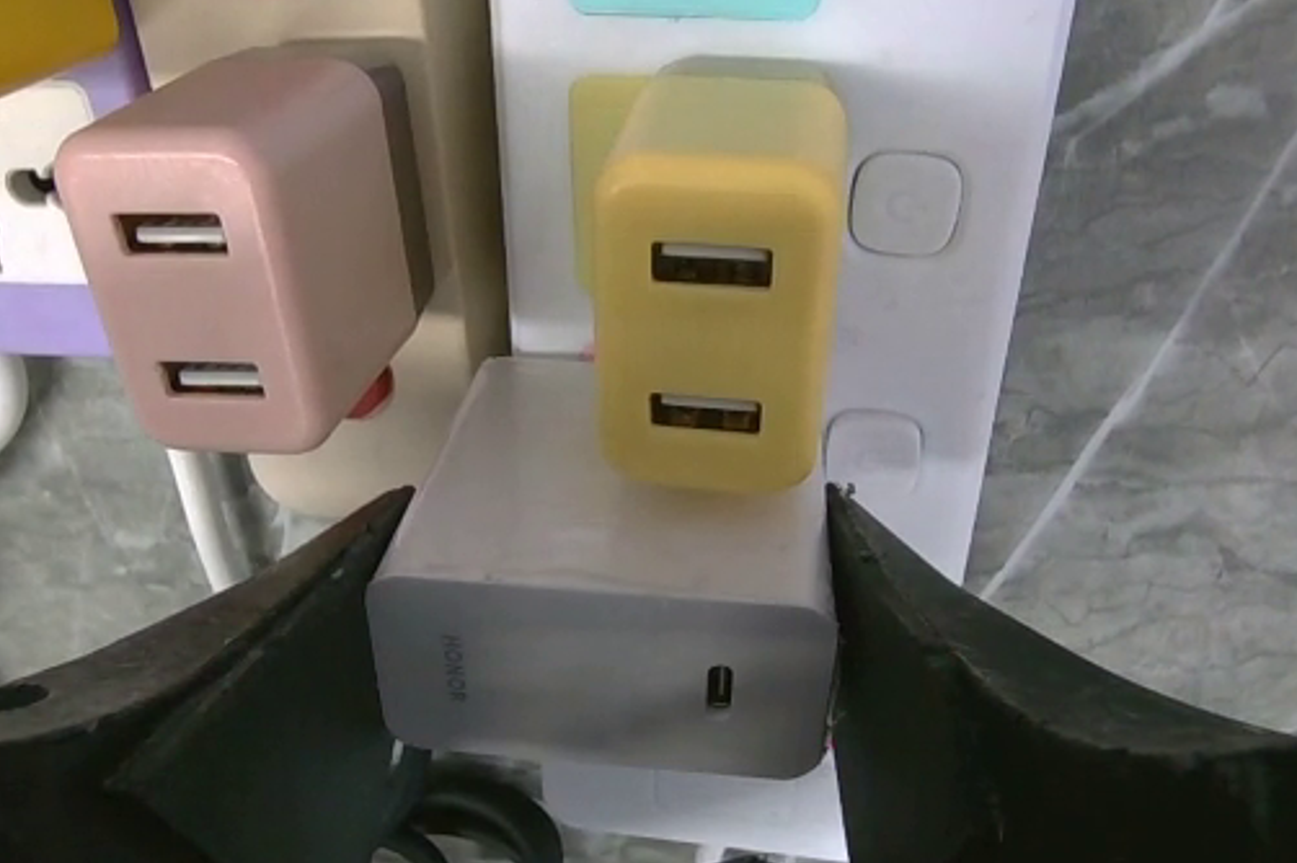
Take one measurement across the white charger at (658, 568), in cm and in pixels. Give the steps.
True size ≈ 5.2 cm
Opposite edges: (393, 543), (831, 585)
Size in pixels = √((831 - 393)² + (585 - 543)²) = 440 px
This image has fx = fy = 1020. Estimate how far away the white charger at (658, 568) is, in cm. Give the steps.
Depth = focal length · true size / size in pixels = 1020 · 5.2 / 440 = 12.1 cm
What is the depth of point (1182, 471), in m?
0.190
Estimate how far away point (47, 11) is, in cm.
13.2
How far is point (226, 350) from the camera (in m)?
0.115
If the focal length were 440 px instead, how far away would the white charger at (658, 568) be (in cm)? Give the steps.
Depth = focal length · true size / size in pixels = 440 · 5.2 / 440 = 5.2 cm
